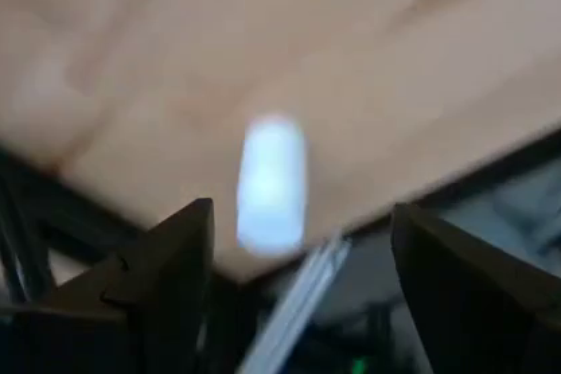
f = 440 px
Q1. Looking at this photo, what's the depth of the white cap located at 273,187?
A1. Close to 25 cm.

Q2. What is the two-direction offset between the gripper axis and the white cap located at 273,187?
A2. Go 1 cm to the left and 5 cm down.

